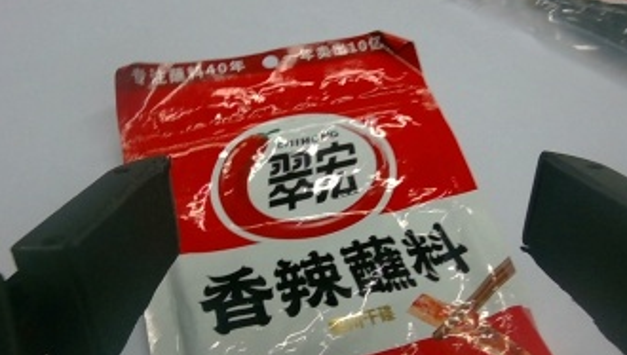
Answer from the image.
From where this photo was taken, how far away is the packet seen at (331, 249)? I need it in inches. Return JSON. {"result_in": 6.8}
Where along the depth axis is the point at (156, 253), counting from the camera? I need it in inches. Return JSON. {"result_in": 3.4}
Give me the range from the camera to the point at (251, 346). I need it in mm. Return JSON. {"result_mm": 141}
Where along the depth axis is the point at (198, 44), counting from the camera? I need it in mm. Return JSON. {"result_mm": 253}
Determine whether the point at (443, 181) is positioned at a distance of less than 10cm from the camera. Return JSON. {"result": false}
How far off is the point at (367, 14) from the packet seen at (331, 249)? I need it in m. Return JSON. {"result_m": 0.183}
